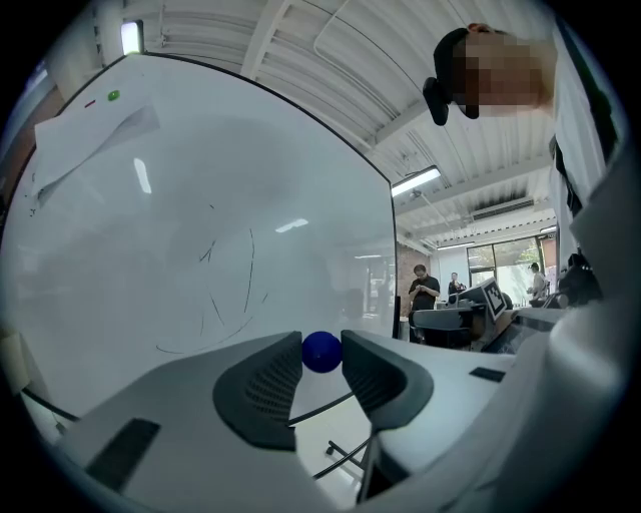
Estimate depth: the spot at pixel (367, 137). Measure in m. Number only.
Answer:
1.611
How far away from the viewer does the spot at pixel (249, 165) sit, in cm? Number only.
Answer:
28.6
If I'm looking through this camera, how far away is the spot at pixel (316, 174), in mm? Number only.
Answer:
408
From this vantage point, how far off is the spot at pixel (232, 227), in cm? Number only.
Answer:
25.5
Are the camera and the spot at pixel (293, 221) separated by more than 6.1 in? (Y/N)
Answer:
Y
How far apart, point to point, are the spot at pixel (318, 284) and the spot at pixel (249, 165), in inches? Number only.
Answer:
12.5
